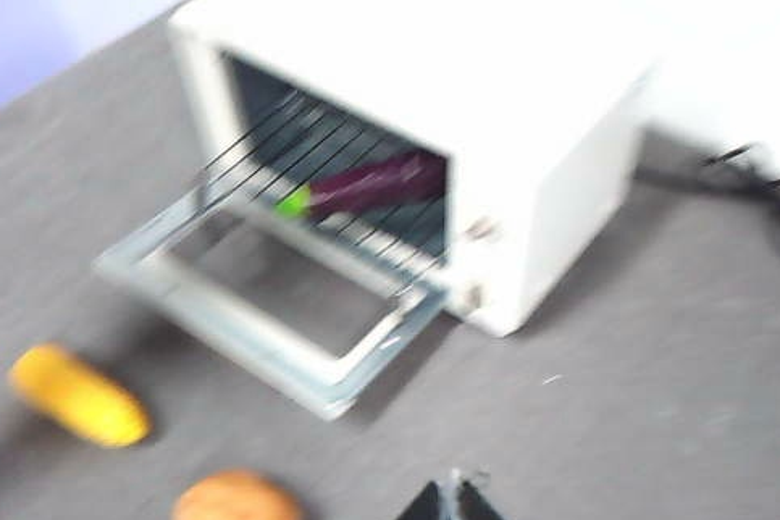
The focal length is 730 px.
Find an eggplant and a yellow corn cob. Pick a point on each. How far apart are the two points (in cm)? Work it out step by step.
Eggplant: at (409, 178), depth ~ 64.6 cm
Yellow corn cob: at (54, 380), depth ~ 60.5 cm
Difference across the image ~ 34.1 cm
Depth difference = 64.6 - 60.5 = 4.1 cm
Straight-line distance = sqrt(difference across the image**2 + depth difference**2) = sqrt(34.1**2 + 4.1**2) = 34.3 cm
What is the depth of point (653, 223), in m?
0.781
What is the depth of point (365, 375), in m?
0.608
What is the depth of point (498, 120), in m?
0.541
